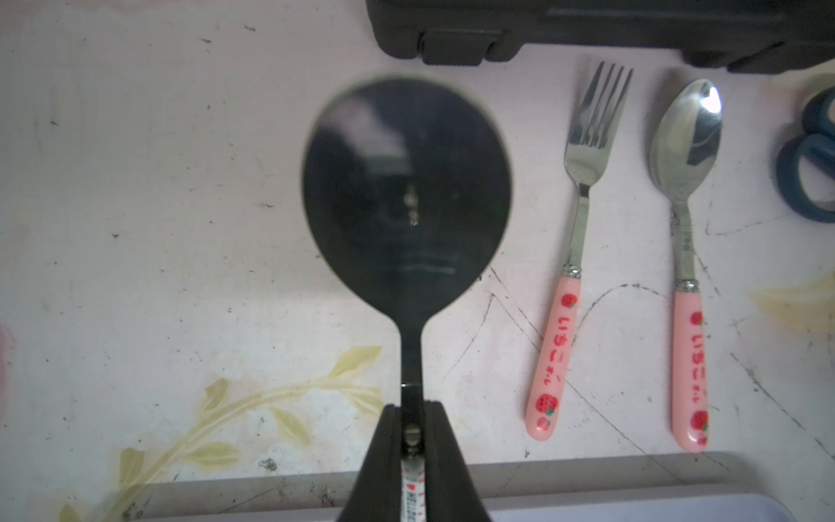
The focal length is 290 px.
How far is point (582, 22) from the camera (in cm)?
11.7
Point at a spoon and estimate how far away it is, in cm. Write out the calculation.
Position in the image: (685, 144)
Edge pixels: (672, 431), (688, 84)
Apparent size = sqrt((688 - 672)^2 + (431 - 84)^2) = 347 px
Real size: about 17.0 cm
Depth = focal length * real size / apparent size = 290 * 17.0 / 347 = 14.2 cm
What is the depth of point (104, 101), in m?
0.146
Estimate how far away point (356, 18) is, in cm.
14.7
